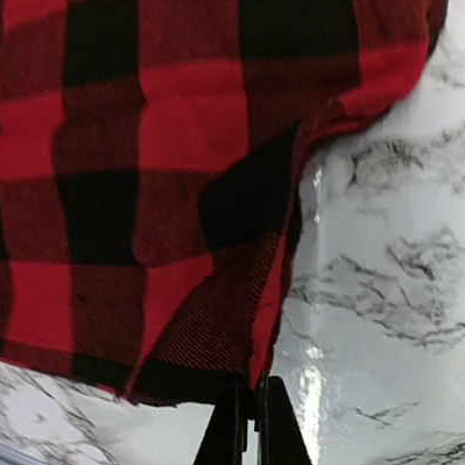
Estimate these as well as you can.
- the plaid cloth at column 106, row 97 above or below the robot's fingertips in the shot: above
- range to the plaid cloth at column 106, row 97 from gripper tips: 4 inches
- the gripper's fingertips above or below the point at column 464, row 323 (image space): below
